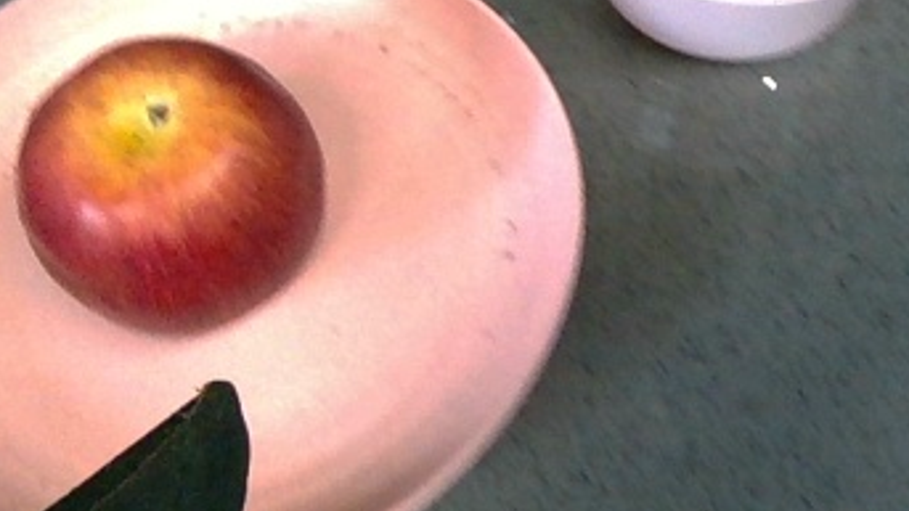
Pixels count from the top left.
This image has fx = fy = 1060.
**Measuring sideways from the apple, which edge of the frame, left or right, could a ruler reach in the shortest distance? Answer in JSON.**
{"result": "left"}

**Which side edge of the image, right or left, would the apple reach first if pushed sideways along the shortest route out? Answer in JSON.**
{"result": "left"}

